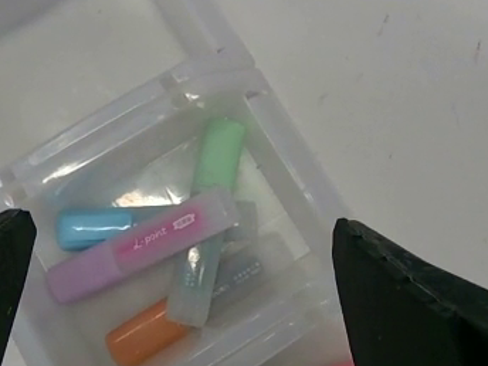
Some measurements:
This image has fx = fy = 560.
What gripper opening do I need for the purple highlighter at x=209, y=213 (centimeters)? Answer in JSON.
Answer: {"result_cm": 2.3}
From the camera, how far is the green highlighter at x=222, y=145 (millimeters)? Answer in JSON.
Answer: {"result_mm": 321}
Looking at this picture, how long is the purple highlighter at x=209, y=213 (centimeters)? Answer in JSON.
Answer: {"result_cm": 11.4}
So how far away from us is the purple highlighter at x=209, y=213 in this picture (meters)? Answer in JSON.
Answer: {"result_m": 0.295}
